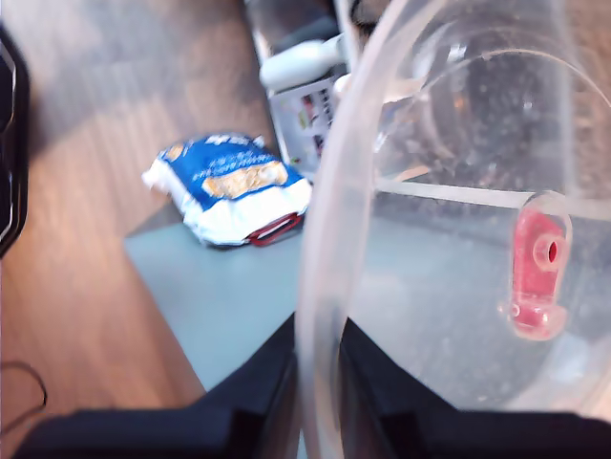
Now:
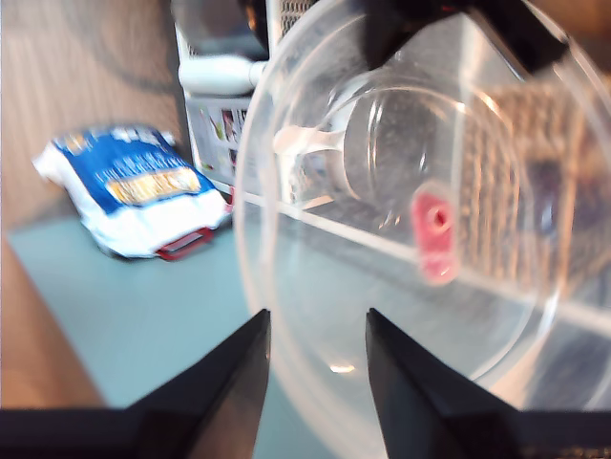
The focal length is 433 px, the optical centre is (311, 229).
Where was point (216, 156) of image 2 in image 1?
[302, 147]
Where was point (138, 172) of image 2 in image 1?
[230, 169]
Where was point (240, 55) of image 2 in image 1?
[314, 39]
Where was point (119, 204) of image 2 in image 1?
[214, 199]
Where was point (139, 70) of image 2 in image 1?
[227, 81]
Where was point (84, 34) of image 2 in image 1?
[177, 53]
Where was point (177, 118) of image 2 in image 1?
[264, 122]
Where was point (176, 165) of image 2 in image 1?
[264, 161]
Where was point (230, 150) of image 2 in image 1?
[315, 137]
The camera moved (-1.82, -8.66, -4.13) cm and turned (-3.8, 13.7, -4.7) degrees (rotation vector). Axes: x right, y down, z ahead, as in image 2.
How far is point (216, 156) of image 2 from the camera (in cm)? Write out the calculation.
In image 1: (302, 147)
Lens distortion: small
Corrected for the turn = (302, 147) rotated by (3.8, -13.7, 4.7) degrees = (203, 109)
Shift in y = 109 − 156 = -47 px
Pixels from centre = 109 − 229 = -120 px
Depth = (focal length × move down − pixels from centre × move ahead) ÷ shift = (433 × (-8.66) − (-120) × (-4.13)) ÷ (-47) = (-3749.78 − 495.6) ÷ (-47) = -4245.38 ÷ (-47) = 90.3 cm
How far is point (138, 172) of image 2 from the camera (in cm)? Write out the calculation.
In image 1: (230, 169)
Lens distortion: small
Corrected for the turn = (230, 169) rotated by (3.8, -13.7, 4.7) degrees = (121, 122)
Shift in y = 122 − 172 = -50 px
Pixels from centre = 122 − 229 = -107 px
Depth = (focal length × move down − pixels from centre × move ahead) ÷ shift = (433 × (-8.66) − (-107) × (-4.13)) ÷ (-50) = (-3749.78 − 441.91) ÷ (-50) = -4191.69 ÷ (-50) = 83.8 cm
